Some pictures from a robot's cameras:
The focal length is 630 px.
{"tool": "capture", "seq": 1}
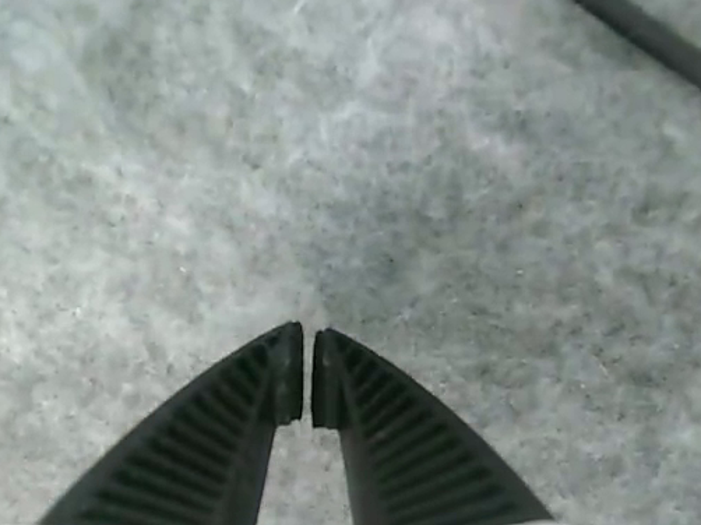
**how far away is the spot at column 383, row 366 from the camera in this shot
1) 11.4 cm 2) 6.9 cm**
1

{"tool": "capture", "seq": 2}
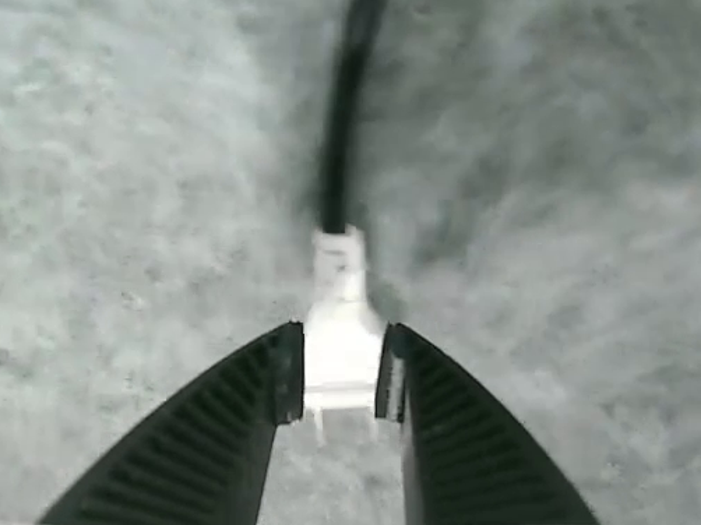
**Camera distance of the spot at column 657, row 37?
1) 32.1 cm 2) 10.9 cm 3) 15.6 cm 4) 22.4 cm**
2

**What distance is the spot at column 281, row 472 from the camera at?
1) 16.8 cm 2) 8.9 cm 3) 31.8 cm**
1

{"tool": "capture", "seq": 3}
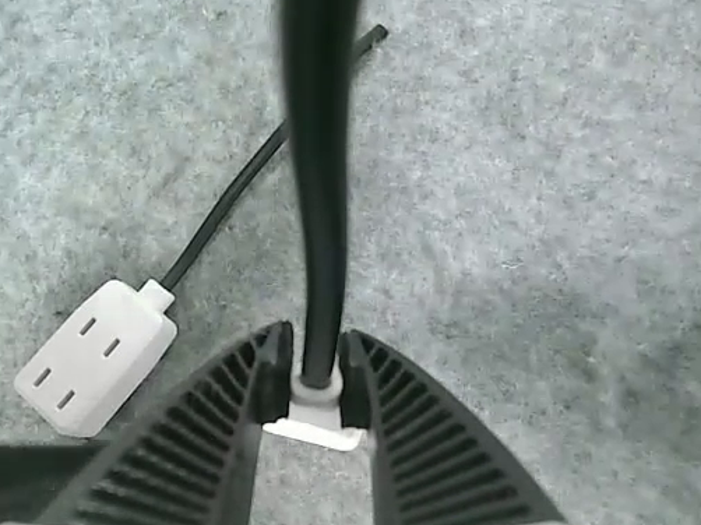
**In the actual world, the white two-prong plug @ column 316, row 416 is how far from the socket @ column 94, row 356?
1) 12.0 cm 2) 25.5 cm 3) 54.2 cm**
1

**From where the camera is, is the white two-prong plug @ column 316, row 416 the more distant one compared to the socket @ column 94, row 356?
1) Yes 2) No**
2

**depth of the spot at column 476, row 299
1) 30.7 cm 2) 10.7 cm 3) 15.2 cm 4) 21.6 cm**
4

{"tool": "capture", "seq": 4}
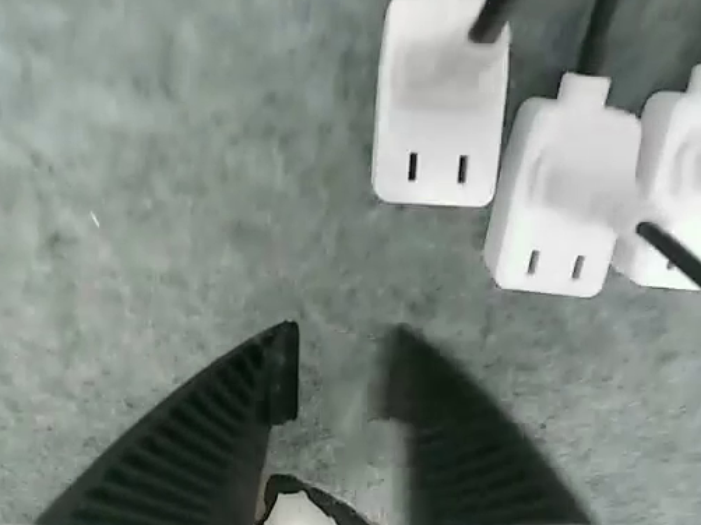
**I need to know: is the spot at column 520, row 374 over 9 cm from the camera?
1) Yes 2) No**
1

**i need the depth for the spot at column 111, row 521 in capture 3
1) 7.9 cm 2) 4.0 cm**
1

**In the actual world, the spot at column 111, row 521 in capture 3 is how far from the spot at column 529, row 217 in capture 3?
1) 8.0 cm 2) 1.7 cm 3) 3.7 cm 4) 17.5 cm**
4

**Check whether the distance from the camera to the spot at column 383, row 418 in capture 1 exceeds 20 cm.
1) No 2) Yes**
1

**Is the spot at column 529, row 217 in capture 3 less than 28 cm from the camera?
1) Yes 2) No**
1

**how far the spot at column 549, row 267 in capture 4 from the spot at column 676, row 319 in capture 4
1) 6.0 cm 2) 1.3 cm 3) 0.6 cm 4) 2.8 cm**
1

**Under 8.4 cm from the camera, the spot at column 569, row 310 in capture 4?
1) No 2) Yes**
1

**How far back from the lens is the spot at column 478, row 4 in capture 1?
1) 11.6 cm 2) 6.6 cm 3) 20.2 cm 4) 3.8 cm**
1

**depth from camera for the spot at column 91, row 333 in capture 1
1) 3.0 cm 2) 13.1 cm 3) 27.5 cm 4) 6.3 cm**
2

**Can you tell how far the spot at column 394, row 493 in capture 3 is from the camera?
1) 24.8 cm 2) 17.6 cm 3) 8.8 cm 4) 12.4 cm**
3

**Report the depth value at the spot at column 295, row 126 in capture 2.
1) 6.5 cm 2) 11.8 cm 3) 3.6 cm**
2

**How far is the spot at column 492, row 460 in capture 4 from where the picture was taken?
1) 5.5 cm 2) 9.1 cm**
2

